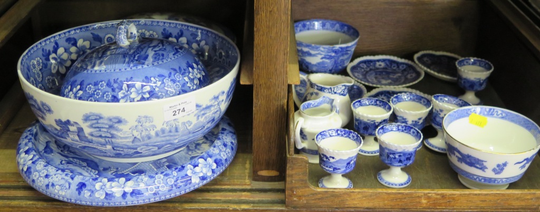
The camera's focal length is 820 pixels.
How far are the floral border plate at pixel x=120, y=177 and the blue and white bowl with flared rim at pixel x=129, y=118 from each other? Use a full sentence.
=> The blue and white bowl with flared rim at pixel x=129, y=118 lies at a distance from the floral border plate at pixel x=120, y=177 of about 91 millimeters.
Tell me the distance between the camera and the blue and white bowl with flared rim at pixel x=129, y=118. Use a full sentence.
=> In camera coordinates, the blue and white bowl with flared rim at pixel x=129, y=118 has a depth of 963 millimeters.
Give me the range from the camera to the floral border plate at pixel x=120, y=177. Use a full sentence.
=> Along the camera's viewing axis, the floral border plate at pixel x=120, y=177 is 1015 millimeters out.
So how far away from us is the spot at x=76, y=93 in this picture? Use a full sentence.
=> From the viewpoint of this photo, the spot at x=76, y=93 is 1009 millimeters away.
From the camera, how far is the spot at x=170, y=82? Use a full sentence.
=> In camera coordinates, the spot at x=170, y=82 has a depth of 1020 millimeters.
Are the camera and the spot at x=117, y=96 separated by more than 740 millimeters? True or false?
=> true
